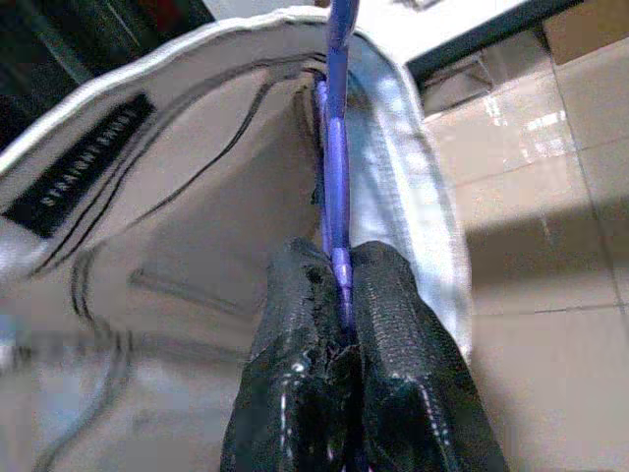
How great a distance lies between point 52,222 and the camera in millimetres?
148

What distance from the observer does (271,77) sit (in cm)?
15.3

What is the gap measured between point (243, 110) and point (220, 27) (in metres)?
0.039

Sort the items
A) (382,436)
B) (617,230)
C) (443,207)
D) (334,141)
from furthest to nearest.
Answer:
1. (617,230)
2. (443,207)
3. (334,141)
4. (382,436)

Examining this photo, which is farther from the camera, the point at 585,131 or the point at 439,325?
the point at 585,131

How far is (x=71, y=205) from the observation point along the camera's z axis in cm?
14.7

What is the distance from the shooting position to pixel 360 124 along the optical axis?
5.77 inches

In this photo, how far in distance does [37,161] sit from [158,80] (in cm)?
4.8

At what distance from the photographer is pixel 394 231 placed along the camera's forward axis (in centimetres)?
14.6

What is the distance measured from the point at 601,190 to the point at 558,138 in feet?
0.563

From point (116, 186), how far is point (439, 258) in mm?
125

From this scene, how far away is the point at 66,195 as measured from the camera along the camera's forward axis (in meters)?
0.144

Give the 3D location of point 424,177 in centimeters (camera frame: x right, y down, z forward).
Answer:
(4.0, -1.9, 14.4)

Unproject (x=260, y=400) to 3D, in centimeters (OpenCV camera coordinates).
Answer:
(-0.8, 2.4, 5.7)

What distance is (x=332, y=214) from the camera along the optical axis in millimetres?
97

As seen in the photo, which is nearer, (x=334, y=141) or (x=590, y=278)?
(x=334, y=141)

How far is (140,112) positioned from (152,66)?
0.018m

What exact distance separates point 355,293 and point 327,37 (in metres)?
0.058

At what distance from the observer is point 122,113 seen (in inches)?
5.39

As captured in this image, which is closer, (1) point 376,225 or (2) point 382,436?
(2) point 382,436

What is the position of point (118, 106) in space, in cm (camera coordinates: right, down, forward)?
(-6.7, -4.2, 13.5)

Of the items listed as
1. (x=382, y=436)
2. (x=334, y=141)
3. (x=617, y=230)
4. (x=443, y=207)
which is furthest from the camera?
(x=617, y=230)

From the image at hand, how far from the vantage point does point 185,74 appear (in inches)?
5.30
